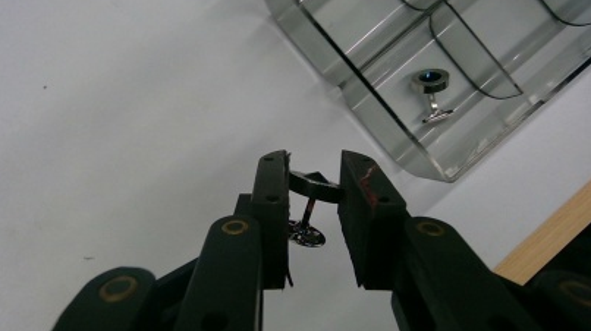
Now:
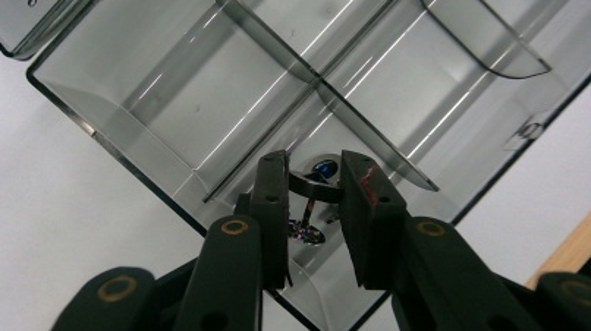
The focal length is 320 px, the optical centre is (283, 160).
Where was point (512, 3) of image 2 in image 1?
out of view
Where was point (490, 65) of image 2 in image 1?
[563, 16]
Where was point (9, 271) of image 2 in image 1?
[165, 137]
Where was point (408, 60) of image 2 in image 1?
[498, 6]
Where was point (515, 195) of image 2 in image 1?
[573, 123]
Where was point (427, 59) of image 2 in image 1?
[513, 6]
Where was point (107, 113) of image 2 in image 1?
[278, 9]
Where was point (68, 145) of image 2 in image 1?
[225, 42]
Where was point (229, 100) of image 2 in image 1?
[356, 21]
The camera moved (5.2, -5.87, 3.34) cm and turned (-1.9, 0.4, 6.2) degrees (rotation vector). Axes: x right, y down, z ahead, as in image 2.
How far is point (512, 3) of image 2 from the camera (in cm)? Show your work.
Same point in image 1: out of view, so can't triangulate
Estimated depth: about 13.5 cm
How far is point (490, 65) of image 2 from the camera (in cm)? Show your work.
Same point in image 1: (563, 16)
Lens distortion: small
Corrected for the turn = (563, 16) rotated by (1.9, -0.4, -6.2) degrees = (546, -26)
Shift in y = -26 - 65 = -91 px
Pixels from centre = -26 - 160 = -186 px
Depth = (focal length * move down - pixels from centre * move ahead) / shift = (320 * (-5.87) - (-186) * 3.34) / (-91) = (-1878.4 - (-621.24)) / (-91) = -1257.16 / (-91) = 13.8 cm
